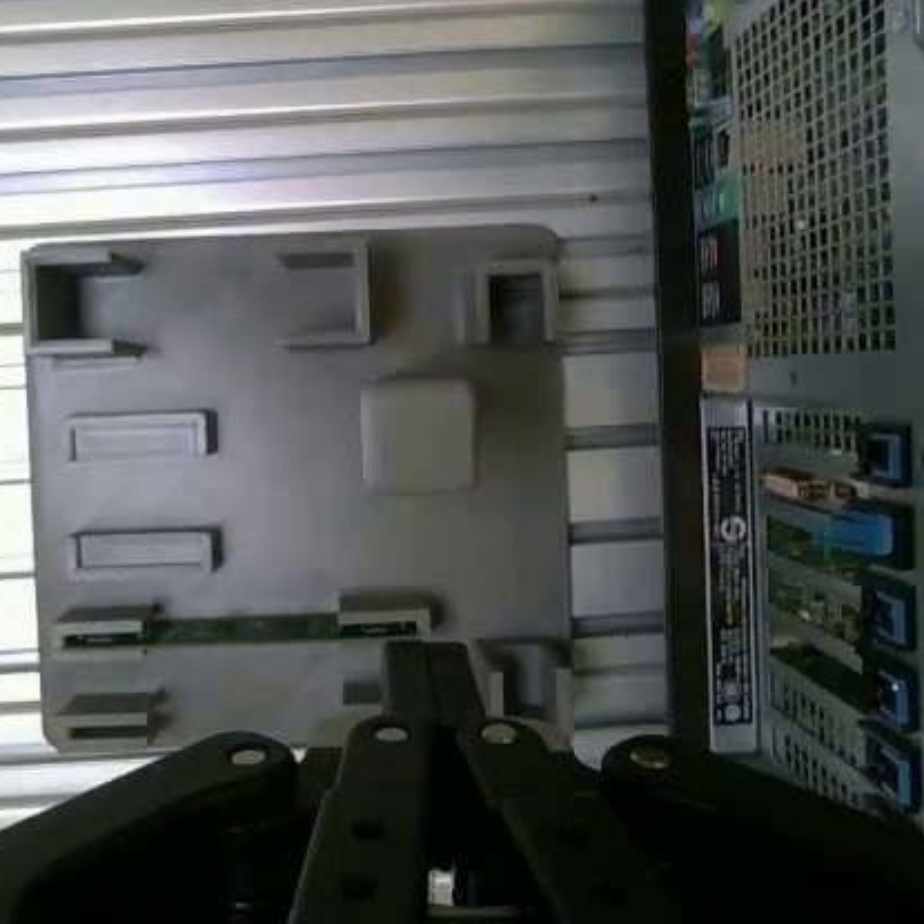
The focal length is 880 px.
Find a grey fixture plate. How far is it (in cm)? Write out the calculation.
Pixel: (299, 428)
Endpoints: (33, 498), (565, 478)
Apparent size = √((565 − 33)² + (498 − 478)²) = 532 px
Real size ≈ 21.6 cm
Distance = focal length × real size ÷ apparent size = 880 × 21.6 ÷ 532 = 35.7 cm
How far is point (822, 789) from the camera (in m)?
0.30
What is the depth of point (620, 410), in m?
0.36
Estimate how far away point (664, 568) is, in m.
0.36
